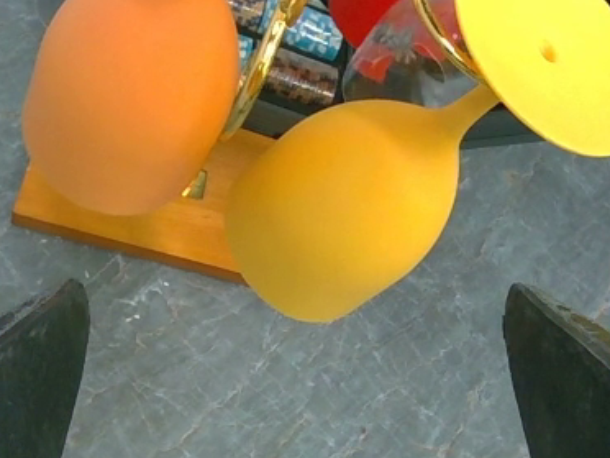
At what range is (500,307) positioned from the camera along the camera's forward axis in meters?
0.605

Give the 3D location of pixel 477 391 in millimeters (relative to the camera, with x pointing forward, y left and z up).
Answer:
(559, -136, -128)

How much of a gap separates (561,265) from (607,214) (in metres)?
0.102

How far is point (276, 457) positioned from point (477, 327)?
20.9 centimetres

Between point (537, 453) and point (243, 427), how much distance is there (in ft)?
1.200

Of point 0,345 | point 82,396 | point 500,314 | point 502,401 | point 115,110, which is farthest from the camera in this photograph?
point 500,314

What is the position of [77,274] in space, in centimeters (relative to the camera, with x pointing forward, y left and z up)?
(47.1, 15.1, -3.0)

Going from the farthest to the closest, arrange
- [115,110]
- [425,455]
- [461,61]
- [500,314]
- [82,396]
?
[500,314]
[425,455]
[82,396]
[115,110]
[461,61]

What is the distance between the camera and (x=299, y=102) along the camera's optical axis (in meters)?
0.540

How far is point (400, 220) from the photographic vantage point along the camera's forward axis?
26.8cm

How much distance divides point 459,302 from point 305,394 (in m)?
0.165

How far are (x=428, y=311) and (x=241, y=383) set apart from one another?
0.173m

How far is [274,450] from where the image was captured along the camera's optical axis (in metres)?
0.475

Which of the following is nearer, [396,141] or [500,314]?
[396,141]

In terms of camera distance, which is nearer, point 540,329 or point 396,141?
point 540,329

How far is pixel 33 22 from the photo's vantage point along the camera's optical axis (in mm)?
538

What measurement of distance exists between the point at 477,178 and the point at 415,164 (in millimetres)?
418

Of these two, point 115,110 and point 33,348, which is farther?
point 115,110

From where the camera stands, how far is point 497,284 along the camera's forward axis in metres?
0.616

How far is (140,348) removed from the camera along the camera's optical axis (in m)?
0.467

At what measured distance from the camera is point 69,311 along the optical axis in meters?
0.136

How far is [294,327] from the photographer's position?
0.518 m

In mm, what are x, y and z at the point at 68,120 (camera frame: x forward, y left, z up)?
(265, 89, 41)
